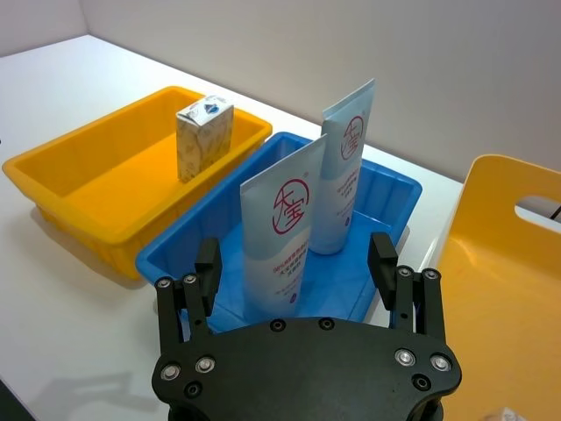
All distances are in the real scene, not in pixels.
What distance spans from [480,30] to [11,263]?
1.720ft

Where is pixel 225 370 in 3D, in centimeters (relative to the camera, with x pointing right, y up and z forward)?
(-1.7, -4.8, 10.1)

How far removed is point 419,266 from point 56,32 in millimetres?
827

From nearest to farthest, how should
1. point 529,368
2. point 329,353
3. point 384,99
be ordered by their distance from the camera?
point 329,353 < point 529,368 < point 384,99

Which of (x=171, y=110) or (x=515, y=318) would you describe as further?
(x=171, y=110)

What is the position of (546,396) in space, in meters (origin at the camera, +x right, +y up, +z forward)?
(0.216, -0.154, 0.279)

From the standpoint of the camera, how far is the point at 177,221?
0.297 metres

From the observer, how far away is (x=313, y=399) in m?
0.092

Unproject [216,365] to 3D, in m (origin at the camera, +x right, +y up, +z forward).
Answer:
(-0.020, -0.047, 0.103)

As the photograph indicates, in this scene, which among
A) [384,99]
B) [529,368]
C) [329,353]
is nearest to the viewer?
[329,353]

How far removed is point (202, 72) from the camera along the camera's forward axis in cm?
60.7

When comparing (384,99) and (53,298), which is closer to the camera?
(53,298)

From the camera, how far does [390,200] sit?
38.5cm

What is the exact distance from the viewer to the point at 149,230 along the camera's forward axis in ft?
0.981

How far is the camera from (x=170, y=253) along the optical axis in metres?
0.291

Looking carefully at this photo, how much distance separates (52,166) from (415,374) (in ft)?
1.356

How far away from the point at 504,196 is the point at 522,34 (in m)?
0.155

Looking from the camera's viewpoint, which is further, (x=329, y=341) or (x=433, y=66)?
(x=433, y=66)

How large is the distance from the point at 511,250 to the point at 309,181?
277 millimetres

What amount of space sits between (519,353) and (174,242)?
12.53 inches

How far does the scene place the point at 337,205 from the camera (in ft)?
1.014

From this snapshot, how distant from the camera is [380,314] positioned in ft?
1.080

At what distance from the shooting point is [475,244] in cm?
37.9
